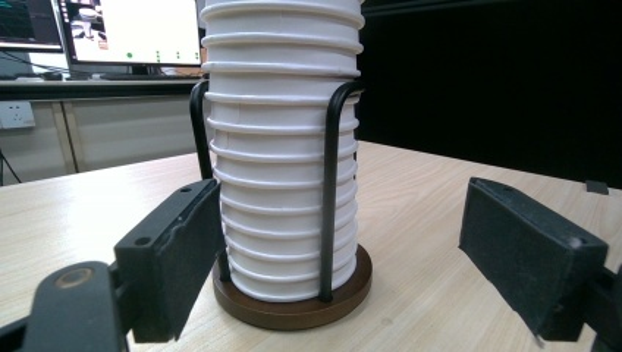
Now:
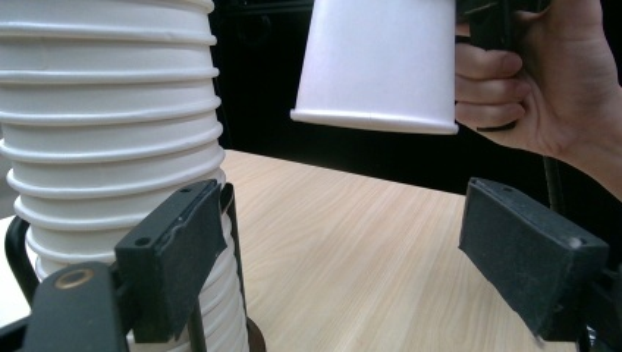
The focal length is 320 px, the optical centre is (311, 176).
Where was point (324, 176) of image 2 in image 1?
[416, 156]
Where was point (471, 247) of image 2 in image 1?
on the gripper
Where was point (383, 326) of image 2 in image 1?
hidden
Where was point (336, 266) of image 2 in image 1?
[435, 219]
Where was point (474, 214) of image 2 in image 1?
on the gripper
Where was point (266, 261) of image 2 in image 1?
[363, 209]
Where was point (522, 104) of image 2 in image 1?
out of view
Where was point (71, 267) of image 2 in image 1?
on the gripper
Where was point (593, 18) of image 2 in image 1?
out of view
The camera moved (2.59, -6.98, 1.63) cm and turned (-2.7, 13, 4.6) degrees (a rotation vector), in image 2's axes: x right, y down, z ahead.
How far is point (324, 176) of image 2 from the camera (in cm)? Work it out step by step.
Match in image 1: (416, 156)
Lens distortion: small
With the camera's turn undone = (416, 156) rotated by (2.7, -13, -4.6) degrees = (338, 137)
Disparity in y = 137 - 176 = -39 px
Pixels from centre = 137 - 176 = -39 px
Depth = (focal length * move down - pixels from centre * move ahead) / disparity = (320 * (-6.98) - (-39) * 1.63) / (-39) = (-2233.6 - (-63.57)) / (-39) = -2170.03 / (-39) = 55.6 cm
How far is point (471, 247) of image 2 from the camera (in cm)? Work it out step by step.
Match in image 1: it moves with the camera, so can't triangulate
Depth by eye ≈ 9.6 cm
